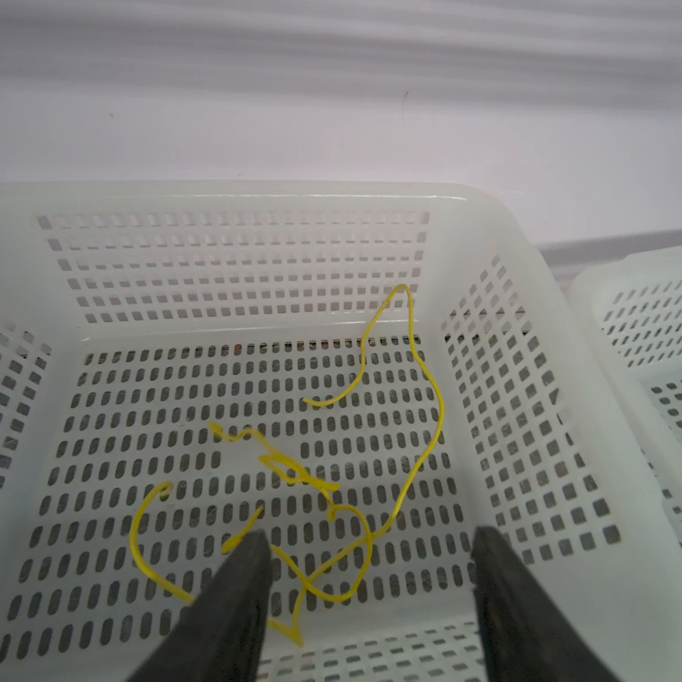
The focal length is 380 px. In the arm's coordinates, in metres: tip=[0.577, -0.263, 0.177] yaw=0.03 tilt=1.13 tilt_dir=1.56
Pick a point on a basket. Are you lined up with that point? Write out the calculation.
Basket: pixel (79, 320)
Spot straight below the gripper: (334, 612)
Gap right in the image ~ -0.190 m
Gap up in the image ~ 0.162 m
Image right, in the arm's axes = (cos(yaw), sin(yaw)) = (cos(0.03), sin(0.03)) = (1.000, 0.030)
Image up, in the arm's axes = (-sin(yaw), cos(yaw)) = (-0.030, 1.000)
Move = gap right * image right + gap up * image up = -0.190 * (1.000, 0.030) + 0.162 * (-0.030, 1.000) = (-0.195, 0.156) m
New position = tip + move = (0.577, -0.263) + (-0.195, 0.156) = (0.382, -0.107) m
Distance to move = sqrt((-0.195)**2 + 0.156**2) = 0.250 m
Lined up (within 0.02 m)? 0.250 >= 0.02, so no
